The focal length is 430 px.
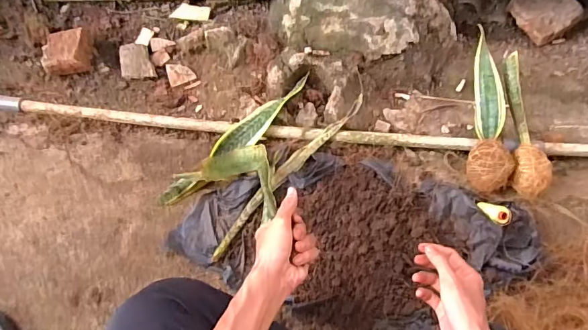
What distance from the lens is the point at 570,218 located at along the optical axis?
0.691 metres

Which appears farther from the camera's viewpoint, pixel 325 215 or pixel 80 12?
pixel 80 12

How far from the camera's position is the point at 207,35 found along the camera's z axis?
0.824 m

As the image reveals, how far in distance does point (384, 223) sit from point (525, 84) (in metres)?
0.417

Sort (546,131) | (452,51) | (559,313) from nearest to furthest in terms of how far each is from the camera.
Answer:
(559,313) → (546,131) → (452,51)

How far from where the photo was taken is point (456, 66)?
85.8 cm

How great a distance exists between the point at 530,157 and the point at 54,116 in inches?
33.78

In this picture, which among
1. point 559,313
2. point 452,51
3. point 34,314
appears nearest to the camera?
point 559,313

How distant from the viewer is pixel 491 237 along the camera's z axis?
65.6 centimetres

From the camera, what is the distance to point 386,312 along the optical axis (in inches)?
25.00

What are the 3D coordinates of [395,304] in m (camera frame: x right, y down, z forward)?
(0.151, 0.210, 0.637)

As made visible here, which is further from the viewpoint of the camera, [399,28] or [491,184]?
[399,28]

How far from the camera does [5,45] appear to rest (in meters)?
0.898

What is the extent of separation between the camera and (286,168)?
29.47 inches

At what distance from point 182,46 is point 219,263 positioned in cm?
44.4

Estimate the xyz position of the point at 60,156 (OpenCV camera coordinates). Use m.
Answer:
(-0.434, -0.016, 0.790)

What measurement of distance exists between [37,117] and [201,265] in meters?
0.450

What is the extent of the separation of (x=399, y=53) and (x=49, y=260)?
28.00 inches

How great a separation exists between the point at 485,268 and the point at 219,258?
0.416m

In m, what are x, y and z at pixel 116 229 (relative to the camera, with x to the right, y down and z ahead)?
(-0.304, 0.111, 0.727)

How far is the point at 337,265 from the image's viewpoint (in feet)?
2.179

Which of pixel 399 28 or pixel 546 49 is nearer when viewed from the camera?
pixel 399 28

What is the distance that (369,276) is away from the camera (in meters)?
0.652
